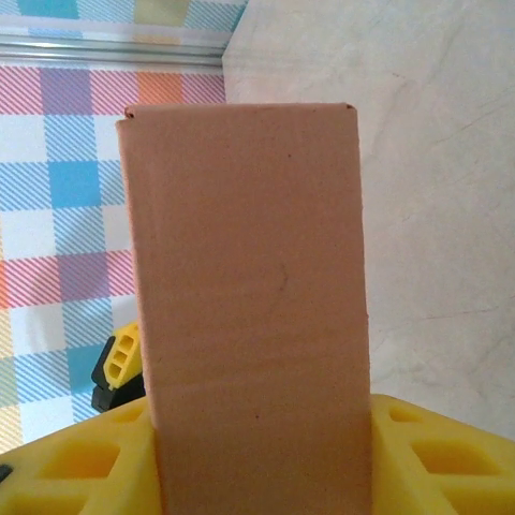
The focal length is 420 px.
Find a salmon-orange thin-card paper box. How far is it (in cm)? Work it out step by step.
Location: (246, 192)
Opposite edges: (140, 316), (365, 304)
Size in pixels = sqrt((365 - 140)^2 + (316 - 304)^2) = 225 px
Actual size ≈ 4.1 cm
Distance = focal length * actual size / size in pixels = 420 * 4.1 / 225 = 7.7 cm
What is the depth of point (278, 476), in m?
0.080
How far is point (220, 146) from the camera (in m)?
0.072
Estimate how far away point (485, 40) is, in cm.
25.3
